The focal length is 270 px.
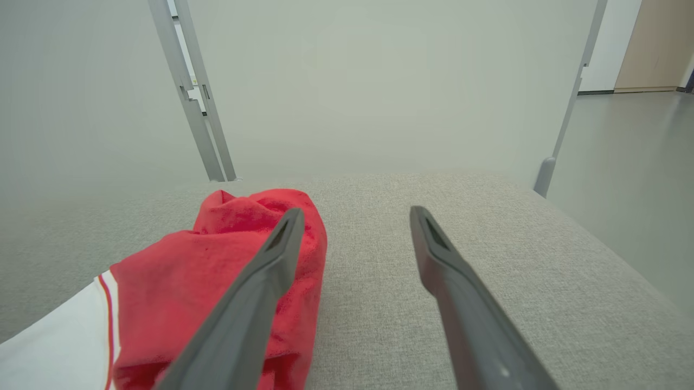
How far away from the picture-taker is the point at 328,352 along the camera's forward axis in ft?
0.66

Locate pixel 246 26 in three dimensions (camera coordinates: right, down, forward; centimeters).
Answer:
(-23.0, -39.2, 61.0)

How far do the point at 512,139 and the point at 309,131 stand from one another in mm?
592

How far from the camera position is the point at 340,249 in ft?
0.97

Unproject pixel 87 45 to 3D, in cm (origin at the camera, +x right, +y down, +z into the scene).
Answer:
(-61.2, -35.4, 59.9)

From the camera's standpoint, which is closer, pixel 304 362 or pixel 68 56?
pixel 304 362

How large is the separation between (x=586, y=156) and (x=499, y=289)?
2329 mm

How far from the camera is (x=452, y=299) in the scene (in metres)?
0.07

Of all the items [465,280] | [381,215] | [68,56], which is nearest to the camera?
[465,280]

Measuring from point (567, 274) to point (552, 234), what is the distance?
6.9 centimetres

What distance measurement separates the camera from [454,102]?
0.72 meters

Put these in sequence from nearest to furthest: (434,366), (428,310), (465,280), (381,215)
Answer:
(465,280), (434,366), (428,310), (381,215)

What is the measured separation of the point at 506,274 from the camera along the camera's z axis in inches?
10.19

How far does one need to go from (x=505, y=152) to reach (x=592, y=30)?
0.36 m

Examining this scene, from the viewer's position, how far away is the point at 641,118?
2.46m

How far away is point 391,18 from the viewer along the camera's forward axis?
0.61 metres

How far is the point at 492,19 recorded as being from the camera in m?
0.62

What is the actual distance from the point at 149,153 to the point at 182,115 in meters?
0.16

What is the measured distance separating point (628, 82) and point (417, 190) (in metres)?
4.19

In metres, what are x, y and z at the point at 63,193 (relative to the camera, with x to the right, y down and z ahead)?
(-0.841, -0.004, 0.760)

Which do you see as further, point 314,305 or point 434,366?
point 434,366

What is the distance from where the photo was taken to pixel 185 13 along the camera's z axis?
589mm

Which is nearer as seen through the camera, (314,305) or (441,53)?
(314,305)
